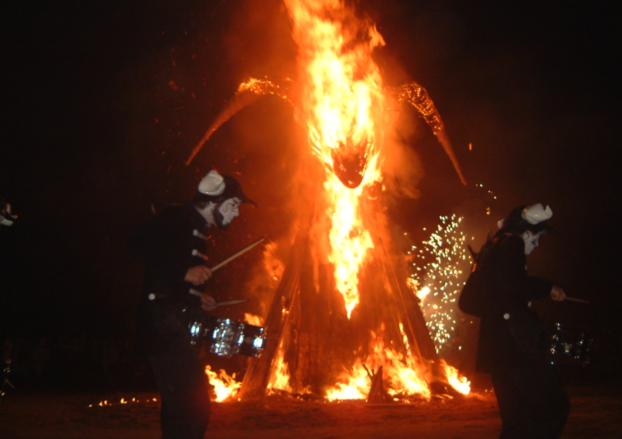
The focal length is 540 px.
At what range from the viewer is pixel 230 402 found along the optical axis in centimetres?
787

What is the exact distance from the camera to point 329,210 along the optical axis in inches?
361

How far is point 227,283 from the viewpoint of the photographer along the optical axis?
14.4 meters

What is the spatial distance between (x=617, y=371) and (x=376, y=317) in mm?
8804

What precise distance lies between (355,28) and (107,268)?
49.8ft

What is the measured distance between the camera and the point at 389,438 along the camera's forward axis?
5.47 m

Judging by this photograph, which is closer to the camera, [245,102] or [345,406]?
[345,406]

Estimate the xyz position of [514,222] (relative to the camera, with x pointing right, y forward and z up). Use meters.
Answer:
(1.44, 3.82, -0.02)

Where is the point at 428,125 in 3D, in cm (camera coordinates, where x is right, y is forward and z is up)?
(222, 1021, 179)

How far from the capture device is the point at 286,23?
9438 millimetres

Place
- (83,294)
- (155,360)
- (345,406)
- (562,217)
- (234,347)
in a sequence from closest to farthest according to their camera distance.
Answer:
(155,360) < (234,347) < (345,406) < (562,217) < (83,294)

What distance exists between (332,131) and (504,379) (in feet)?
20.6

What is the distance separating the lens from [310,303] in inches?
352

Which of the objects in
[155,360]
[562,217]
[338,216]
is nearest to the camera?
[155,360]

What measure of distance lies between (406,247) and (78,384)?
312 inches

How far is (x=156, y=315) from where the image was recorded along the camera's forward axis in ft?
9.93

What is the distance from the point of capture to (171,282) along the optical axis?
3.02m

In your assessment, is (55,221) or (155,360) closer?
(155,360)

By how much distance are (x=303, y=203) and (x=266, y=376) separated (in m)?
3.43

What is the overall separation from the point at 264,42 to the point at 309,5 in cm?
100

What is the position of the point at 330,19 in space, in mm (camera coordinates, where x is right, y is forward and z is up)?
(335, 9281, 3449)

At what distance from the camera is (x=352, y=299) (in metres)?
9.06

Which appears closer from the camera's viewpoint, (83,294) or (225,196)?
(225,196)
